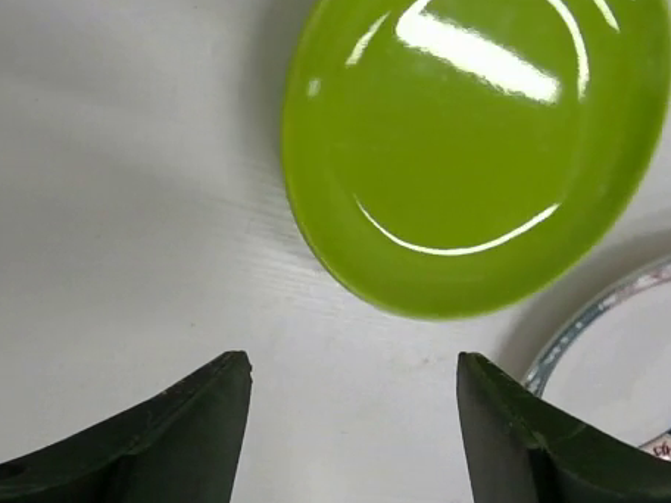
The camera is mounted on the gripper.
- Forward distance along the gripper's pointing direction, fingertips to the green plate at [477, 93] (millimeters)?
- 110 mm.
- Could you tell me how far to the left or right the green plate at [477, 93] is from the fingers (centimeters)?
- Right 4.5 cm.
